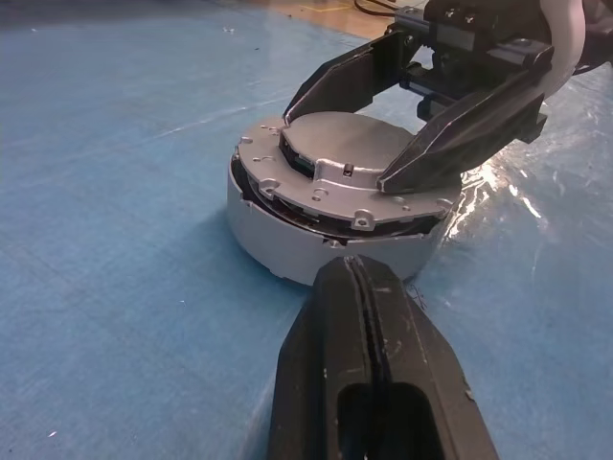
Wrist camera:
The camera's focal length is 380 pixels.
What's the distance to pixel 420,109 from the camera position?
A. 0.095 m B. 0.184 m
B
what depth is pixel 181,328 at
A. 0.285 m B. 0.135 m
B
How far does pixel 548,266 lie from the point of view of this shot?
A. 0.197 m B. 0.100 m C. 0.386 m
A
